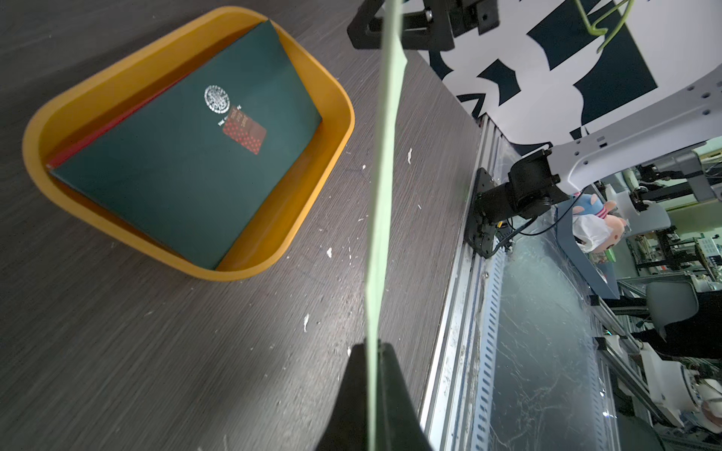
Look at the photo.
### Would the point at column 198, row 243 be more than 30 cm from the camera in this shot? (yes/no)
No

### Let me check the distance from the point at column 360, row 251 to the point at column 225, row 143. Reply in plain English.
Best guess: 18.5 cm.

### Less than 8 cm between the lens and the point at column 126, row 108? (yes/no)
No

